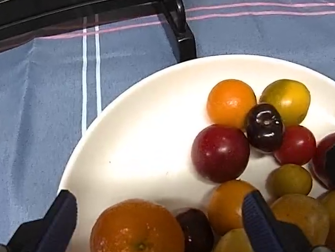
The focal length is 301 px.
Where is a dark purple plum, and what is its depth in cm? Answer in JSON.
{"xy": [264, 121], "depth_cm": 18.3}
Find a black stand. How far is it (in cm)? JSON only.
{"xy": [41, 1], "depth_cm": 26.1}
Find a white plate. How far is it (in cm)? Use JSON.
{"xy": [129, 119], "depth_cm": 21.3}
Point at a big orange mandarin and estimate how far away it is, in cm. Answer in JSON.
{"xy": [137, 244], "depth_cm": 12.1}
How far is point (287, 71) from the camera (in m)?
0.226
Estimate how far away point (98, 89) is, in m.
0.261
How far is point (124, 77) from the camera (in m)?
0.268
